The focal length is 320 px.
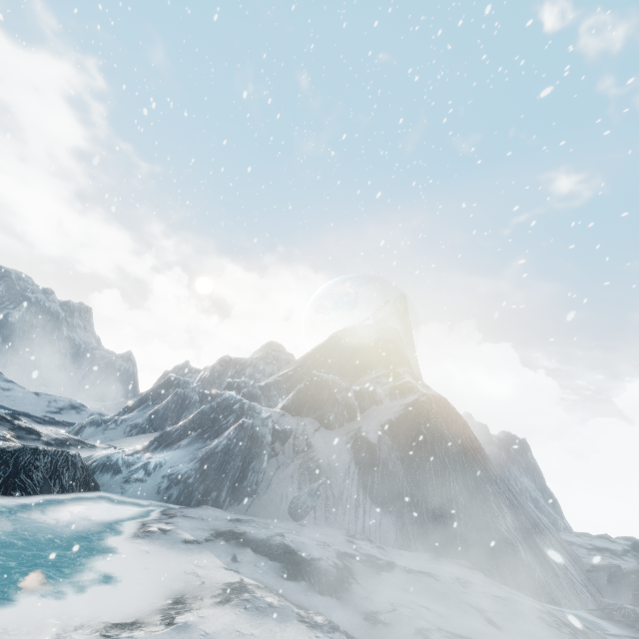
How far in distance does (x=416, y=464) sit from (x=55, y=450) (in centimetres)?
1885

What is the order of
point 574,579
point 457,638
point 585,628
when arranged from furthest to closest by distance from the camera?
point 574,579 → point 585,628 → point 457,638

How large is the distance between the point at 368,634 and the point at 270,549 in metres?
3.93

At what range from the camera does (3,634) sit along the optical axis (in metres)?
4.56

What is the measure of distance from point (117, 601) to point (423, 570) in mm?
11326

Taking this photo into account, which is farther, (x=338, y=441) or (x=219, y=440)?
(x=338, y=441)

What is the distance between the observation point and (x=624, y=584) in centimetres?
2097

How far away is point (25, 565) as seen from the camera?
6938 millimetres

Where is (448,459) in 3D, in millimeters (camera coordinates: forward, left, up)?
(21062, -8524, -9248)

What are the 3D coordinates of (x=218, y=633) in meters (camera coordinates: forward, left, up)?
(5.32, 1.69, -5.23)

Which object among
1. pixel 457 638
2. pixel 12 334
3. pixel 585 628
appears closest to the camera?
pixel 457 638

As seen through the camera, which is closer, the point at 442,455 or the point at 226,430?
the point at 226,430

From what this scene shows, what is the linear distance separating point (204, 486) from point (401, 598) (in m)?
10.0

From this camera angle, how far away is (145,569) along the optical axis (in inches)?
303

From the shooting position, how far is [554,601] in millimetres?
15133

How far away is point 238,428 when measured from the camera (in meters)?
18.7

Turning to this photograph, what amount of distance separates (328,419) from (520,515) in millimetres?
13485

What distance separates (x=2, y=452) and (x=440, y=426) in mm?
23447

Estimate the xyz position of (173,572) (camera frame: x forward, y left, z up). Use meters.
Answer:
(7.82, 3.58, -6.20)

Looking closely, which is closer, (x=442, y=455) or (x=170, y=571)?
(x=170, y=571)

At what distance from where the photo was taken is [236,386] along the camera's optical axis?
3794cm

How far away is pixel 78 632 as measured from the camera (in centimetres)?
489

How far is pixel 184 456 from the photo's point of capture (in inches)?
669
